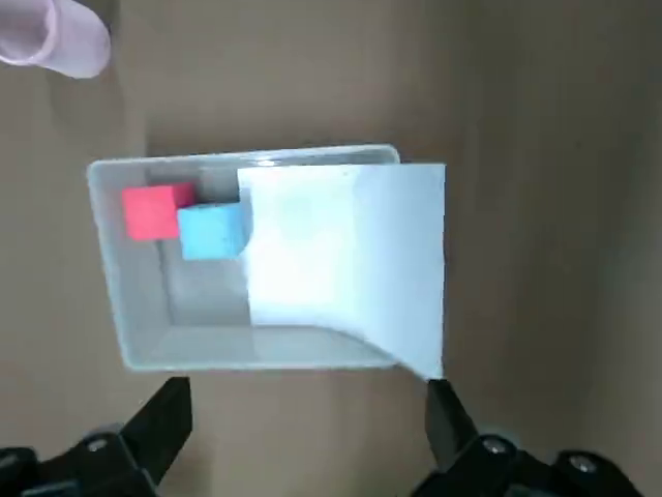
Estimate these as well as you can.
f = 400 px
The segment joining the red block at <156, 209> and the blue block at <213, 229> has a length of 7 cm.
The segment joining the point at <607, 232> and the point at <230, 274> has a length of 48 cm.
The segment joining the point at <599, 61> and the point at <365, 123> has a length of 27 cm.
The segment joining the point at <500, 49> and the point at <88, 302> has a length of 62 cm.
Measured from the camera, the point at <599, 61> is 45 cm away.
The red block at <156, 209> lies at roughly 45 cm from the camera.
